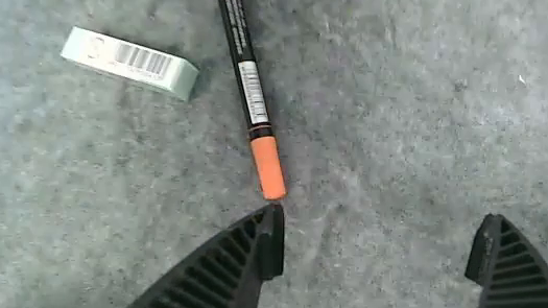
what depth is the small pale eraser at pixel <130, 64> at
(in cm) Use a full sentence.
The depth of the small pale eraser at pixel <130, 64> is 20.7 centimetres.
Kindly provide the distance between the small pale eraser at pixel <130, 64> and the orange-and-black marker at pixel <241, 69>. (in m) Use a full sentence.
Going straight from the small pale eraser at pixel <130, 64> to the orange-and-black marker at pixel <241, 69> covers 0.049 metres.
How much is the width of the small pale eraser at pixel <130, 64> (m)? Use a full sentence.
To fit around the small pale eraser at pixel <130, 64>, the fingers should spread 0.015 metres.
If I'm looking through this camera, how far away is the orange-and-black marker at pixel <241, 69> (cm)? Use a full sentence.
The z-distance from the camera to the orange-and-black marker at pixel <241, 69> is 20.6 centimetres.
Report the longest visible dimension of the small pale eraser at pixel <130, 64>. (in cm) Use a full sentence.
The estimate for the length of the small pale eraser at pixel <130, 64> is 6.2 centimetres.
